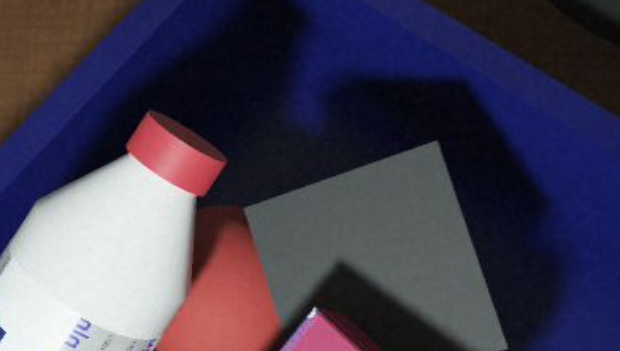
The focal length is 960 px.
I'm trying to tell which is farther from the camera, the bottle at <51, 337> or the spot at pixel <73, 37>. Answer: That would be the spot at pixel <73, 37>.
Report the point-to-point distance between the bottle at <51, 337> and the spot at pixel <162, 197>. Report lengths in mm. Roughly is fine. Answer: It comes to 52 mm.
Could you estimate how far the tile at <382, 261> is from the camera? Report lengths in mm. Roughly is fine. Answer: I'd say 327 mm.
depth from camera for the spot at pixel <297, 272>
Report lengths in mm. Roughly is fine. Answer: 335 mm from the camera.
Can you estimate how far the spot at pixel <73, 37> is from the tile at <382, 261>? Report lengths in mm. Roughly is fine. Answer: My estimate is 220 mm.
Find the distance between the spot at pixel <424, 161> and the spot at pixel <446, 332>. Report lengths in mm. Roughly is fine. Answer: Best guess: 58 mm.
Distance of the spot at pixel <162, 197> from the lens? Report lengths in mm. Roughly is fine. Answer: It's 301 mm away.
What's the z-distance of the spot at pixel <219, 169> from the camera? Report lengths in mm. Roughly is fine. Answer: I'd say 309 mm.
